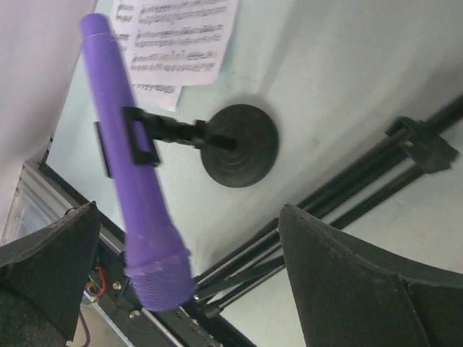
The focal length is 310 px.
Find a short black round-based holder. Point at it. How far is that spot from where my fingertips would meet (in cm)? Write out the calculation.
Where the fingertips would meet: pixel (188, 209), depth: about 14.9 cm
Short black round-based holder: pixel (239, 166), depth: about 40.4 cm
Ahead = object depth - fingertip depth = 40.4 - 14.9 = 25.5 cm
Right of the fingertips: about 6.3 cm
Down from the fingertips: about -2.6 cm
Distance = sqrt(ahead^2 + right^2 + down^2) = sqrt(25.5^2 + 6.3^2 + (-2.6)^2) = 26.4 cm
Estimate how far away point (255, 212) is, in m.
0.409
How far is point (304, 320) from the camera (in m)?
0.117
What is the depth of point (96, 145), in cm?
59.0
